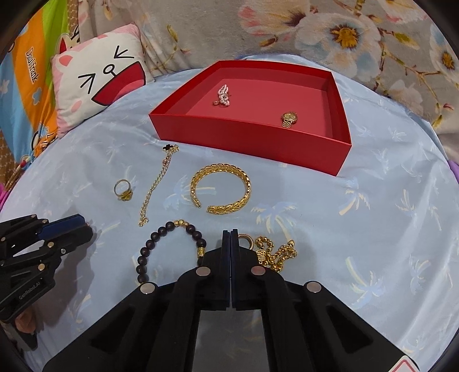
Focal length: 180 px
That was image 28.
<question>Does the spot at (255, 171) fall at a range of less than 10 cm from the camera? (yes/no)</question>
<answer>no</answer>
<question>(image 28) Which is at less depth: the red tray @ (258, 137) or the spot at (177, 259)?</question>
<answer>The spot at (177, 259) sits closer.</answer>
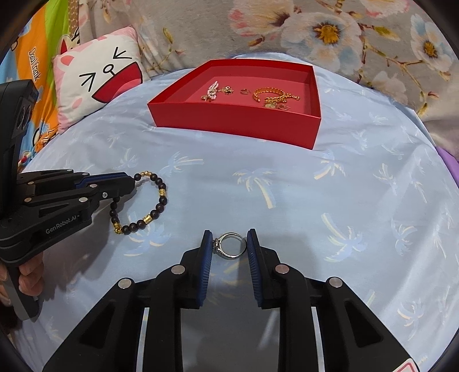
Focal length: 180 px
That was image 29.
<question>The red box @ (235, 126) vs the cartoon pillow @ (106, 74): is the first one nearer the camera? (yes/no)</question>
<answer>yes</answer>
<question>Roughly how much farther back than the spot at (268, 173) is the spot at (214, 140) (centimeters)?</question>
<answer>4 cm behind.</answer>
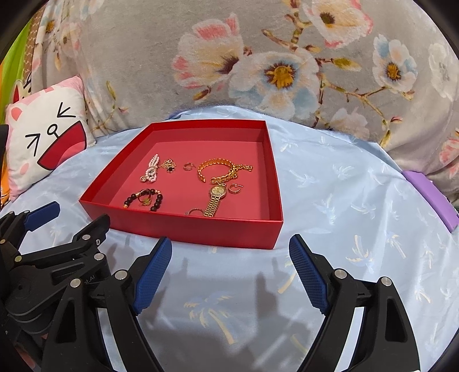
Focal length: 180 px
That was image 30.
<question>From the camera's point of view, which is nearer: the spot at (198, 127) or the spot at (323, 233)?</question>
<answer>The spot at (323, 233) is the nearer one.</answer>
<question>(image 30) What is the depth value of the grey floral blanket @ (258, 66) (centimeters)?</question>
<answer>That's 32 cm.</answer>
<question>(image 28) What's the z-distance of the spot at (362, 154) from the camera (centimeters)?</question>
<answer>Estimated at 19 cm.</answer>
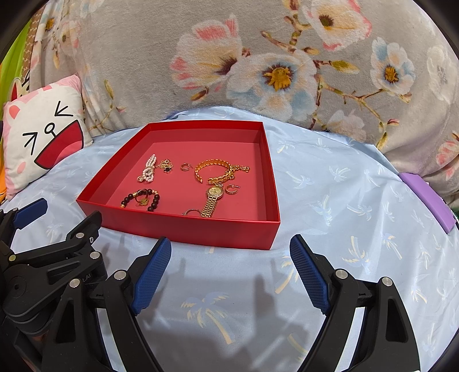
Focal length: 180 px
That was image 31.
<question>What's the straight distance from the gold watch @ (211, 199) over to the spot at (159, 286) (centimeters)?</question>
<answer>Approximately 13 cm.</answer>
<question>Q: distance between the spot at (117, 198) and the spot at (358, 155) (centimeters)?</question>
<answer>Straight line: 48 cm.</answer>
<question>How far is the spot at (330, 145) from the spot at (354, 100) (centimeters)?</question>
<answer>Looks like 15 cm.</answer>
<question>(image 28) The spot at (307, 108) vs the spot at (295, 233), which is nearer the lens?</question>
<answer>The closer one is the spot at (295, 233).</answer>
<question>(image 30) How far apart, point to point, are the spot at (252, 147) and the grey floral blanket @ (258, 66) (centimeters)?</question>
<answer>20 cm or so.</answer>
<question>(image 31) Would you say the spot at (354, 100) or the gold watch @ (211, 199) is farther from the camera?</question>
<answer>The more distant is the spot at (354, 100).</answer>
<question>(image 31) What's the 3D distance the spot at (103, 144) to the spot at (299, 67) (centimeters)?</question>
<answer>I'd say 52 cm.</answer>
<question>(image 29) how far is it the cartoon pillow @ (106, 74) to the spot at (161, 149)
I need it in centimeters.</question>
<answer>Estimated: 46 cm.</answer>
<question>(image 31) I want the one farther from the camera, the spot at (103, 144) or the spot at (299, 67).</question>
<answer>The spot at (103, 144) lies farther out.</answer>
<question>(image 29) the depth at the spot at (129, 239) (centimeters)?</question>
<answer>It's roughly 13 cm from the lens.</answer>
